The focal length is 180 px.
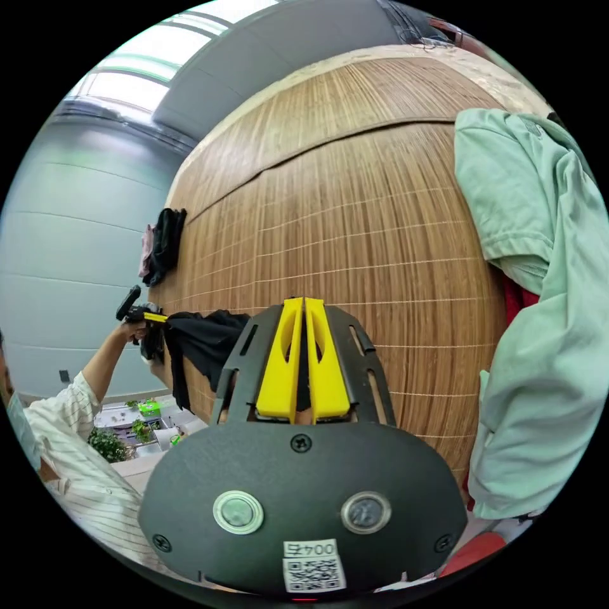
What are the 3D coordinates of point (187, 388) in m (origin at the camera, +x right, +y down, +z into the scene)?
(-0.474, 0.321, 0.565)

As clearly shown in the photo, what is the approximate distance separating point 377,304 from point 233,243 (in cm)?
41.2

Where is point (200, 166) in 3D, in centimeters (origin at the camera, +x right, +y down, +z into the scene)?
(-63.6, -84.3, 74.3)

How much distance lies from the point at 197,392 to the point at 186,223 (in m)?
0.752

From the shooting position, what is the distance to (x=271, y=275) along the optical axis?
1.222 feet

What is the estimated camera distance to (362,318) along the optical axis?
27.1 centimetres

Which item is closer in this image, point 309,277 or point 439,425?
point 439,425

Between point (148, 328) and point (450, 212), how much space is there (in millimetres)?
1218

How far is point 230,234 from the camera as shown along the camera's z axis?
467 millimetres

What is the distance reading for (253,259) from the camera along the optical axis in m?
0.406

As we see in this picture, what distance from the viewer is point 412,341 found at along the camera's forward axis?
0.750ft

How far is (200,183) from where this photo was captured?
2.211ft

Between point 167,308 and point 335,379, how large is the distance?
96.8 cm

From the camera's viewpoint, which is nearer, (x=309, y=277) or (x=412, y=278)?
(x=412, y=278)

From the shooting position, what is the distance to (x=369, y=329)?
10.37 inches

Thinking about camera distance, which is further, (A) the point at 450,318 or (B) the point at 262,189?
(B) the point at 262,189

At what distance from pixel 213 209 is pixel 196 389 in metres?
0.661

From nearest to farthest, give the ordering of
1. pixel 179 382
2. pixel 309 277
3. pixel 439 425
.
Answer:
pixel 439 425 < pixel 309 277 < pixel 179 382

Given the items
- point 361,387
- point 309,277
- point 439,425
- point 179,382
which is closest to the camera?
point 361,387

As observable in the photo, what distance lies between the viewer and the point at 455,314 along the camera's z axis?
19.8 centimetres

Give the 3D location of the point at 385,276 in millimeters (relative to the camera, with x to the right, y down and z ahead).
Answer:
(122, -49, 257)

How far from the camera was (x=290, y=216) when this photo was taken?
1.169 feet

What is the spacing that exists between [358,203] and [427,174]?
0.481 ft
